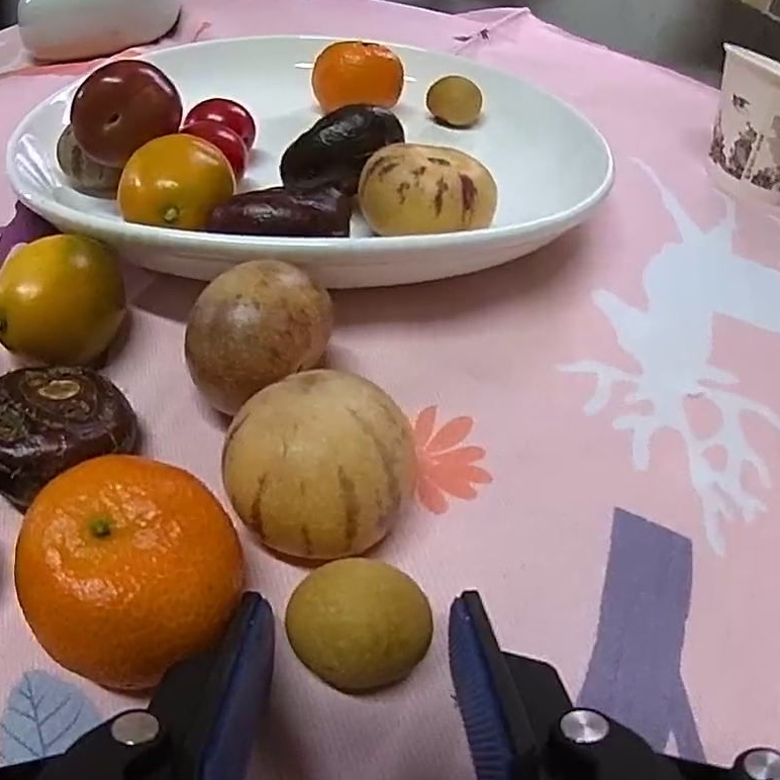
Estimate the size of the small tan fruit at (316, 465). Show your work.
Actual size ~ 3.9 cm
Edge pixels: (222, 465), (414, 465)
Apparent size = 414 - 222 = 192 px
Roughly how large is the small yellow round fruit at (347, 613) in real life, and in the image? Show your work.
Actual size ~ 2.7 cm
Edge pixels: (306, 577), (412, 669)
Apparent size = sqrt((412 - 306)**2 + (669 - 577)**2) = 140 px
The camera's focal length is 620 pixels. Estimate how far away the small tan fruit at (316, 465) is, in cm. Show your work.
Depth = focal length * actual size / apparent size = 620 * 3.9 / 192 = 12.6 cm
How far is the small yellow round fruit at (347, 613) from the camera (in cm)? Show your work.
Depth = focal length * actual size / apparent size = 620 * 2.7 / 140 = 12.0 cm
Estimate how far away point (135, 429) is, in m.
0.146
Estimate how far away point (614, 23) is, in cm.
74.2
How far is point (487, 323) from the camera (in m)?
0.192
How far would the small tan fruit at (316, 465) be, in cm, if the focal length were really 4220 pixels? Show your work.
Depth = focal length * actual size / apparent size = 4220 * 3.9 / 192 = 85.7 cm
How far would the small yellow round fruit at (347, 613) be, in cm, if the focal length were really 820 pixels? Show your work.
Depth = focal length * actual size / apparent size = 820 * 2.7 / 140 = 15.8 cm
